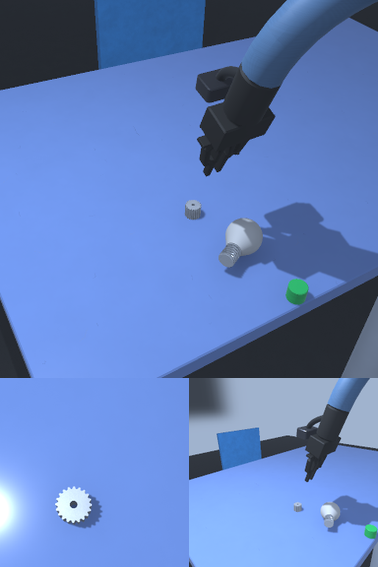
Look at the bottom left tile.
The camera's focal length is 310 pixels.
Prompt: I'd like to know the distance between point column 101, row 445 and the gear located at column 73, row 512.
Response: about 6.5 centimetres

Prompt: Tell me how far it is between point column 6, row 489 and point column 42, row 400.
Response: about 8.0 centimetres

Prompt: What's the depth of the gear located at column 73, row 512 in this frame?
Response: about 21.7 centimetres

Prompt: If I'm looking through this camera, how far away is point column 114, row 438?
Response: about 25.5 centimetres

